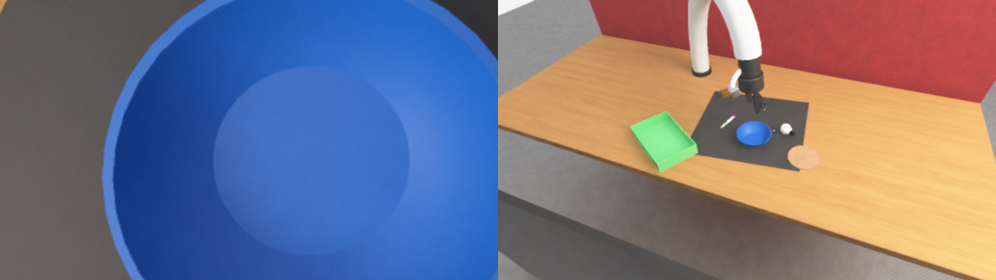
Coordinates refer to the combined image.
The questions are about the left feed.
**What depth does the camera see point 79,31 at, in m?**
About 0.215 m

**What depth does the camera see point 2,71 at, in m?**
About 0.220 m

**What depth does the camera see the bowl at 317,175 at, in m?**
About 0.215 m

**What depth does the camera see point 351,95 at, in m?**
About 0.209 m

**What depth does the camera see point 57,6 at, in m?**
About 0.213 m

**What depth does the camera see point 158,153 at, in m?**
About 0.204 m

